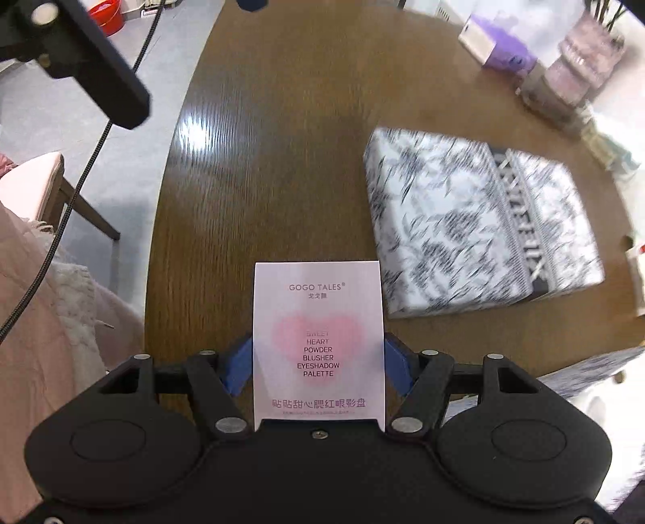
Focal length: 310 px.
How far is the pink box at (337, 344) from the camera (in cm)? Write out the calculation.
Actual size ≈ 5.8 cm
Endpoints: (253, 346), (384, 344)
Size in pixels = √((384 − 253)² + (346 − 344)²) = 131 px
Depth = focal length × actual size ÷ size in pixels = 310 × 5.8 ÷ 131 = 13.7 cm
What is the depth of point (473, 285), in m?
0.192
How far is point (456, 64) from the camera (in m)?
0.308
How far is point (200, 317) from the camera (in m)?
0.196
